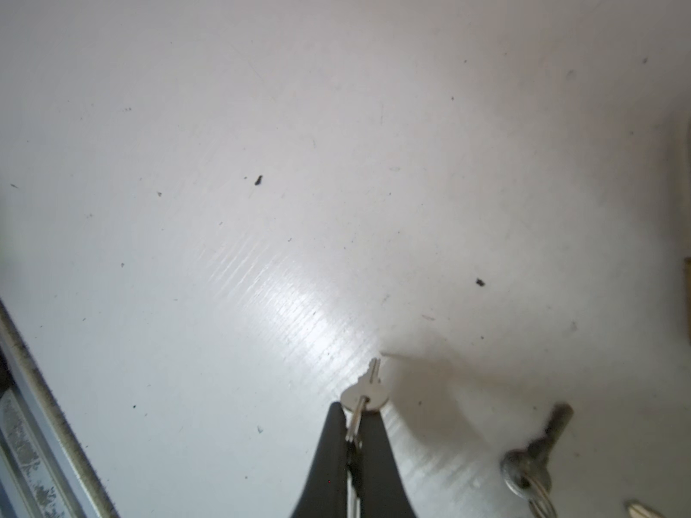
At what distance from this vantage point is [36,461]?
0.597ft

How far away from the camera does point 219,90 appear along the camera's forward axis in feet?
0.49

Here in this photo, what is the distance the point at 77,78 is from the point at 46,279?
11.9 cm

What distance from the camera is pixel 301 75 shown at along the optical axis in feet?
0.44

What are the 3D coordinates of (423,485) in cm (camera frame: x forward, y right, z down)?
(11.3, 3.0, 8.2)

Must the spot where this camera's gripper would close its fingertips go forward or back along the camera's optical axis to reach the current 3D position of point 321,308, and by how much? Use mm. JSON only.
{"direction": "forward", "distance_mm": 32}

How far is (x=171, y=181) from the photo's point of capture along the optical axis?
0.16 meters

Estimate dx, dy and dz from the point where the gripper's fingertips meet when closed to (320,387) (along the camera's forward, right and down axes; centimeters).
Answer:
(3.2, -1.3, 0.4)

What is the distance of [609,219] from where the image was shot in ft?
0.31

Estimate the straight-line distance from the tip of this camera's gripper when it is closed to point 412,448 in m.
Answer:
0.04

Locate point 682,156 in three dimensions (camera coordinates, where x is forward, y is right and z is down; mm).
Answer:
(89, 109, -31)

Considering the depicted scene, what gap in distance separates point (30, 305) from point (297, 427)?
19.4 centimetres

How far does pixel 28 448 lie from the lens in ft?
0.61

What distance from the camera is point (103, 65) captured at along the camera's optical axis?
0.580 ft

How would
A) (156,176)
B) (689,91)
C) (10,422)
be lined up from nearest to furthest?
(689,91)
(156,176)
(10,422)

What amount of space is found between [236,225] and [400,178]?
81 millimetres

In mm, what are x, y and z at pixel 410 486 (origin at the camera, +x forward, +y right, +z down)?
(115, 25, 83)

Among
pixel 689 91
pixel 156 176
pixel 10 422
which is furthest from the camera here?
pixel 10 422

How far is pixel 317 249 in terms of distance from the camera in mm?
129

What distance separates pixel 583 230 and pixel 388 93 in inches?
3.47

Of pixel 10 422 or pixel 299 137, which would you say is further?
pixel 10 422

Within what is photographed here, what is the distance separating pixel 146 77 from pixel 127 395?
0.17m

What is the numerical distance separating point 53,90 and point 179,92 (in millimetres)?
105

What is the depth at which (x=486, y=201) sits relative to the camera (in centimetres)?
10.8

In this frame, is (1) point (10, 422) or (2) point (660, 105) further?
(1) point (10, 422)

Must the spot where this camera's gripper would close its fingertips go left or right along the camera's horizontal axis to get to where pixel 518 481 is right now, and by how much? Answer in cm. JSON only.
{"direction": "right", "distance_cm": 5.9}

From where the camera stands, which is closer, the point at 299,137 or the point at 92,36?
the point at 299,137
